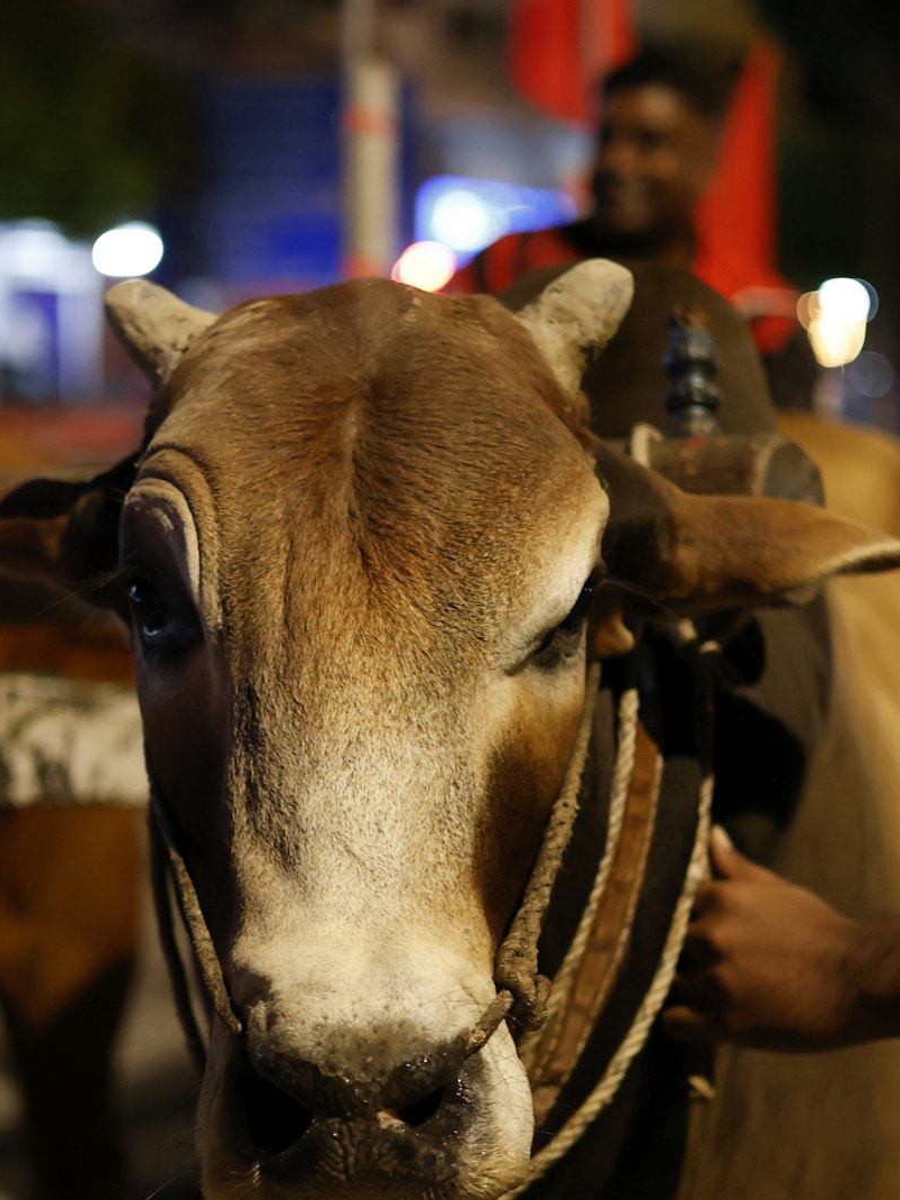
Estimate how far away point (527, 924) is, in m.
1.533
